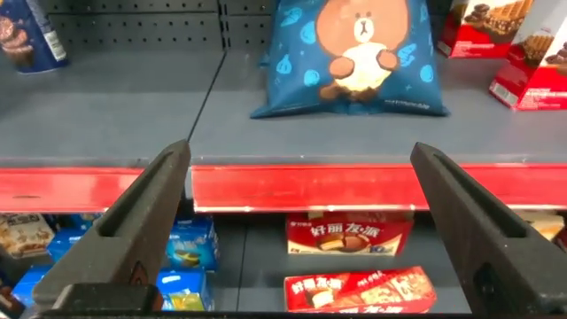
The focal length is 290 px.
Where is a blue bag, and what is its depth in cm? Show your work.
Location: (353, 63)
Endpoints: (272, 58), (433, 57)
Span in pixels = sqrt((433 - 272)^2 + (58 - 57)^2) = 161 px
Actual span ≈ 15.9 cm
Distance from the camera = focal length * actual span / span in pixels = 290 * 15.9 / 161 = 28.6 cm
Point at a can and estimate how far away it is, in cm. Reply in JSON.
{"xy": [32, 48], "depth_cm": 38.5}
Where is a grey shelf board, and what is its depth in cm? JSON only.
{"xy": [489, 134], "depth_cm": 28.4}
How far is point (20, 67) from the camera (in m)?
0.395
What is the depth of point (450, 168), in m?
0.105
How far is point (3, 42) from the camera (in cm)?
37.2
